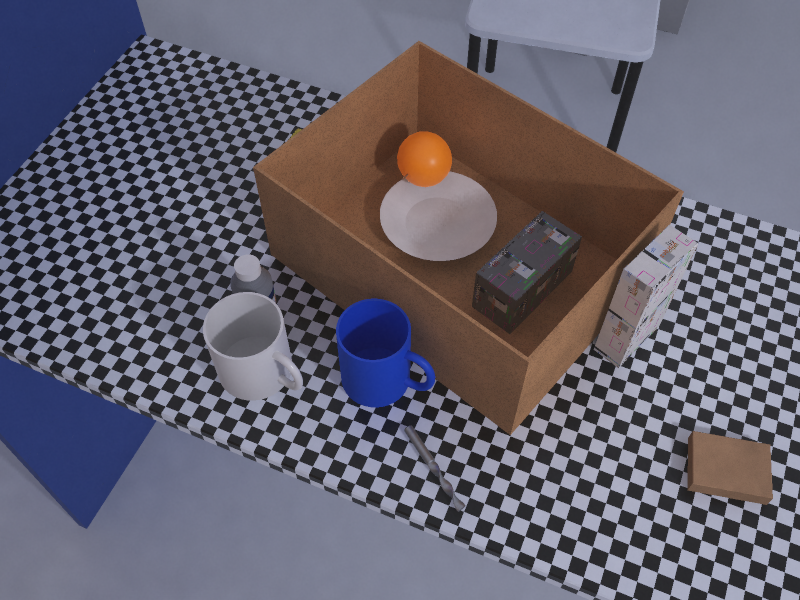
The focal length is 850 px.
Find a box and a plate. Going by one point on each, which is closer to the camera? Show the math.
Box: at (525, 271), depth: about 102.5 cm
Plate: at (439, 218), depth: about 116.4 cm
Depths: 102.5 < 116.4
Closer to the camera: box
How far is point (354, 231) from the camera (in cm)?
115.6
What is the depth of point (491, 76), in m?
2.552
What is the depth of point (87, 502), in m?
1.739
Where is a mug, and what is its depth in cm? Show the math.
Position in the image: (377, 340)
Edges: (358, 301), (396, 400)
Span in pixels = sqrt((396 - 358)^2 + (400 - 301)^2) = 106 px
Actual span: about 12.8 cm
Distance from the camera = focal length * actual span / span in pixels = 850 * 12.8 / 106 = 102.6 cm
